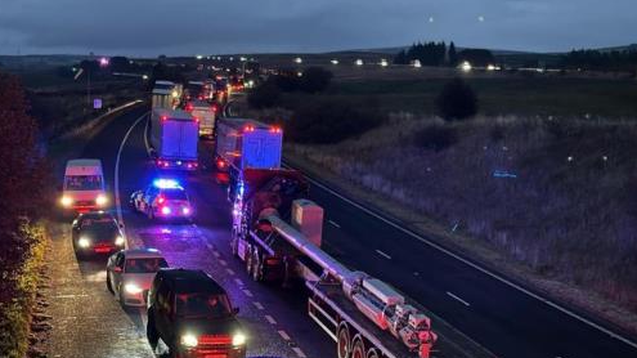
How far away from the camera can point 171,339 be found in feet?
59.0

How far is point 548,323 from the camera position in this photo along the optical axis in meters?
23.8

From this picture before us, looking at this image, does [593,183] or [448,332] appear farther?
[593,183]

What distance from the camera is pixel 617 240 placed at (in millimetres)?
36034

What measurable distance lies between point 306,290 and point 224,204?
18783mm

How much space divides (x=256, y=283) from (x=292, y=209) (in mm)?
2779

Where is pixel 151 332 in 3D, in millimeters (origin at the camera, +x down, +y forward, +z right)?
(3544, 19740, -3855)

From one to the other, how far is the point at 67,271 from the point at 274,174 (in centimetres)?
754

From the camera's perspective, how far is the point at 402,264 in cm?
3125

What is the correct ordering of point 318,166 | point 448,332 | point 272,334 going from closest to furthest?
point 448,332 → point 272,334 → point 318,166

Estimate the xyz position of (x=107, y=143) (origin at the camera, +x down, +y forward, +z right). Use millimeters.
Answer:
(-2926, 70589, -17425)

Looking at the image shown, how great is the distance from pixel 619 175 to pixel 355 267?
81.8 ft

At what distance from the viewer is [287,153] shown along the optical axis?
70.9 m

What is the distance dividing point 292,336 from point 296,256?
5078mm

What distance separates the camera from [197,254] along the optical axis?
31.3 metres

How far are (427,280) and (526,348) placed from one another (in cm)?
780

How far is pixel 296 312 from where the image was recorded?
23.8 meters

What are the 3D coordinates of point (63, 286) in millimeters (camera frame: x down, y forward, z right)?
(3249, 25941, -7706)

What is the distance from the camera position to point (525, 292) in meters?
27.7

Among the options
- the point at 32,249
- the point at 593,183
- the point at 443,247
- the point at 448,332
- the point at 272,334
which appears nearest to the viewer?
the point at 448,332

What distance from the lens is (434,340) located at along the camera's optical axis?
15.2 meters

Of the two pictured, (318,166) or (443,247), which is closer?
(443,247)

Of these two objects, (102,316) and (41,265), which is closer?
(102,316)
